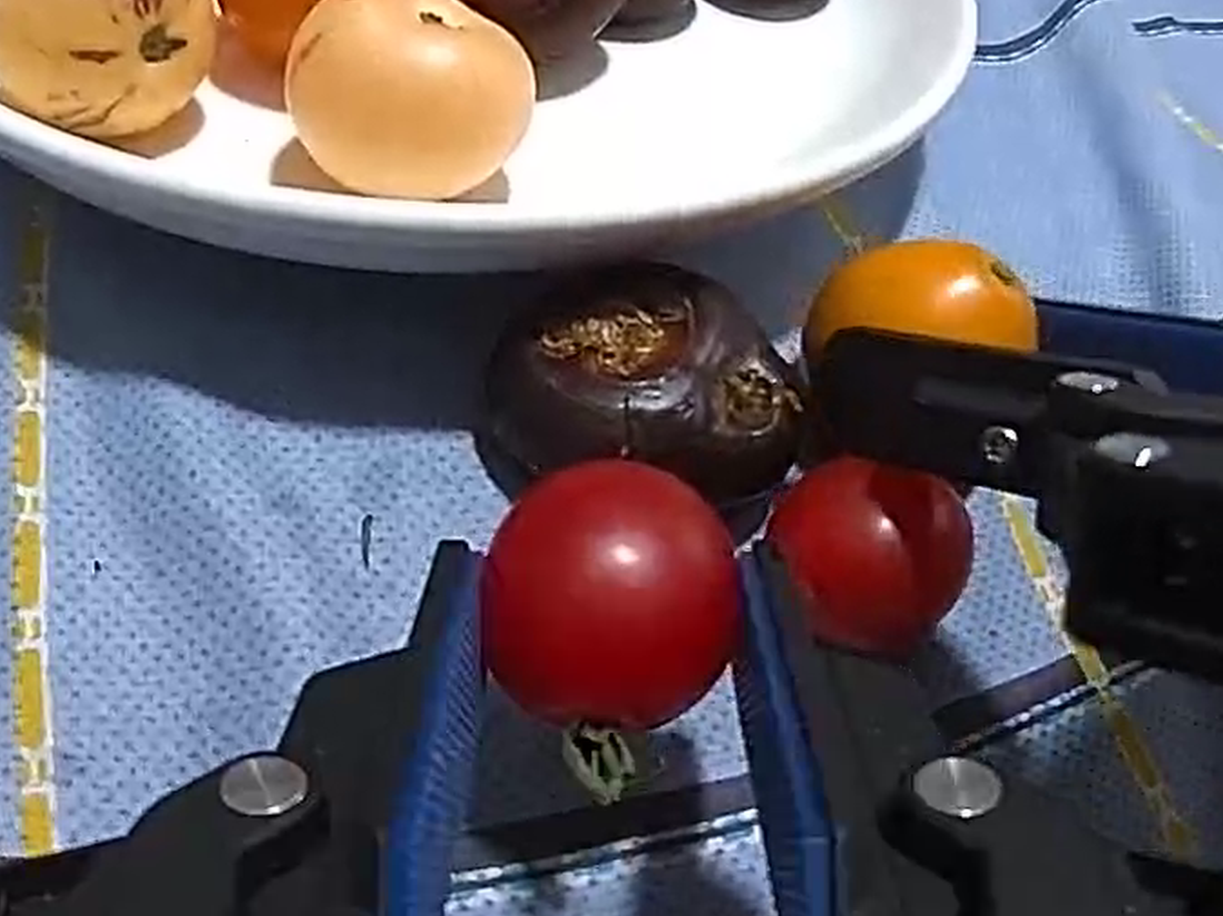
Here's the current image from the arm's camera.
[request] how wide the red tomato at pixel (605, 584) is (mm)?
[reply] approx. 27 millimetres
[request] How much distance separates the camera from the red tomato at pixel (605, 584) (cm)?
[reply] approx. 10.9 centimetres
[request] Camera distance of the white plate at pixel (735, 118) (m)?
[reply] approx. 0.230 metres
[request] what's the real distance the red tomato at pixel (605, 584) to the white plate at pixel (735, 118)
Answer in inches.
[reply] approx. 5.6 inches
